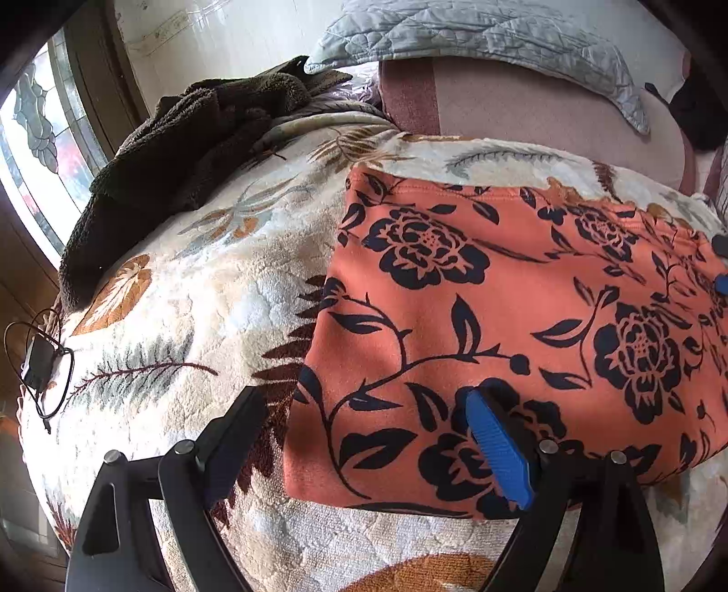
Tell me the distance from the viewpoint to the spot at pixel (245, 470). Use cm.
around 11.5 centimeters

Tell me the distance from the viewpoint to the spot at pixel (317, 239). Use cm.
around 21.7 centimeters

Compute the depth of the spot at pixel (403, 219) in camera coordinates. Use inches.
around 7.0 inches

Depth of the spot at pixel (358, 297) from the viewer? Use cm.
around 14.8 centimeters

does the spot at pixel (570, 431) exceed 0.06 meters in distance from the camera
yes

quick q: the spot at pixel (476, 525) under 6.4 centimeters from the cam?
no

